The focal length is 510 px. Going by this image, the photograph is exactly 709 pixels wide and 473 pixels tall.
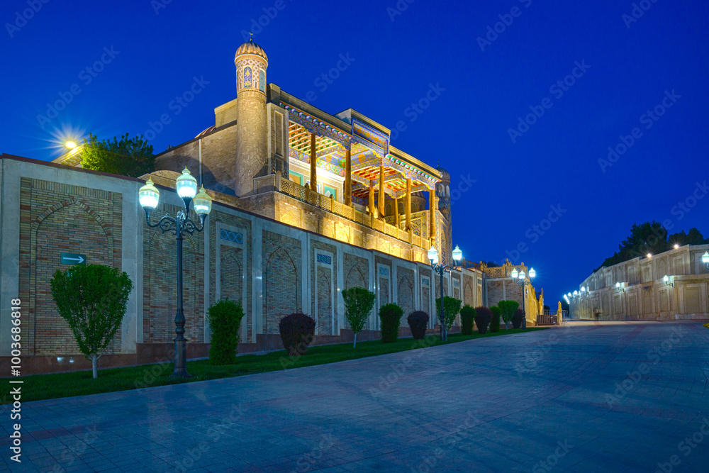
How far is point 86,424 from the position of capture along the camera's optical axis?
6469mm

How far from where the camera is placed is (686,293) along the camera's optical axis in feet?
189

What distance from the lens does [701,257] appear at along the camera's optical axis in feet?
195

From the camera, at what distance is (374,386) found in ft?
31.7

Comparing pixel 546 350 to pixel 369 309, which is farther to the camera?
pixel 369 309

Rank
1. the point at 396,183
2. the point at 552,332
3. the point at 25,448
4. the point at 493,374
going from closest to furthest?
the point at 25,448 → the point at 493,374 → the point at 552,332 → the point at 396,183

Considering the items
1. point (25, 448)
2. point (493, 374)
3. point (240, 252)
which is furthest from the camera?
point (240, 252)

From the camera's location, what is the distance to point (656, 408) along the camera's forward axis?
710 centimetres

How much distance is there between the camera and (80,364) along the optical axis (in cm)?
1406

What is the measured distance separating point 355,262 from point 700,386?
2055 centimetres

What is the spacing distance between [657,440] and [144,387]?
8.69m

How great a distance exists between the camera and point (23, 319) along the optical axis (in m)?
13.3

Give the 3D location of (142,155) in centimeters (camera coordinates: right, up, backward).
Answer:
(-1407, 536, -3409)

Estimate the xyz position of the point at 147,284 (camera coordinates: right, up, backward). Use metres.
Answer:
(-6.46, -1.48, -16.02)

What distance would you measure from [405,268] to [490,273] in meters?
25.3

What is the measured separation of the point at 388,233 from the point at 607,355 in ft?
85.0

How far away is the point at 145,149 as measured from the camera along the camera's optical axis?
34.3m

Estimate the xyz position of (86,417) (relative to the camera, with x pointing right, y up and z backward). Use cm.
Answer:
(-360, -243, -692)

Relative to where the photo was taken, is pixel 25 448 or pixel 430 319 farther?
pixel 430 319

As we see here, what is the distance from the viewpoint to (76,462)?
4871 millimetres

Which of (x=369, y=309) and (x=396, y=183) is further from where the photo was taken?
(x=396, y=183)

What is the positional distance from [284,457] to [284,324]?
12241 millimetres

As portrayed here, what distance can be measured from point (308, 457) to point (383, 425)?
1.63 m
